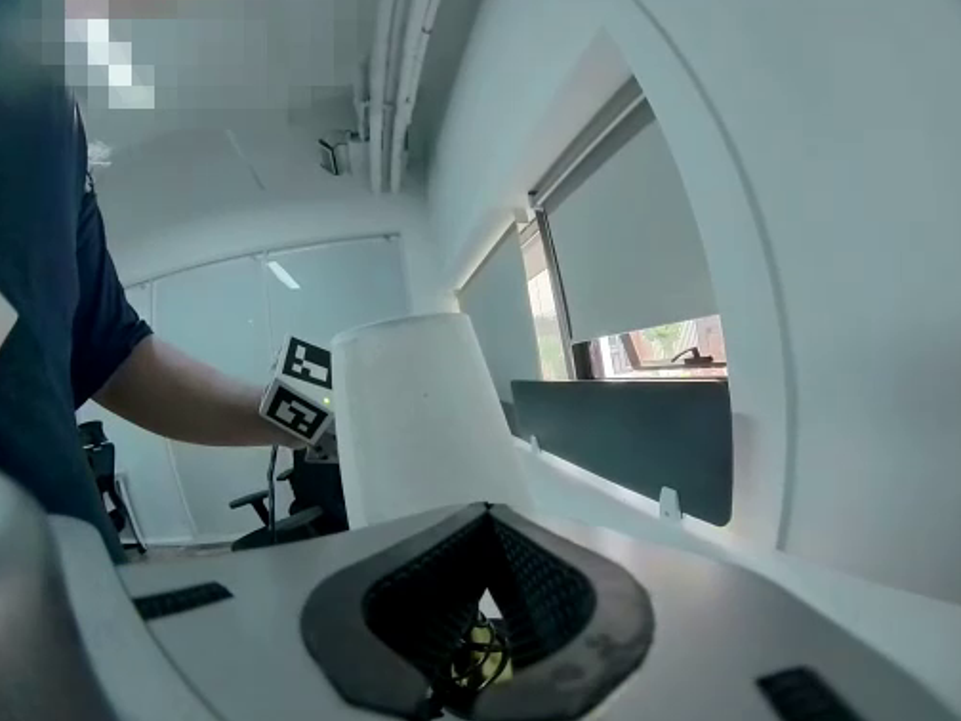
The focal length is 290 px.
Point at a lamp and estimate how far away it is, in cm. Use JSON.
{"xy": [422, 412], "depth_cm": 17.1}
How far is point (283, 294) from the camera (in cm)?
213.8
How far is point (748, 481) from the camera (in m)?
0.371
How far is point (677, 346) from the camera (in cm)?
106.4
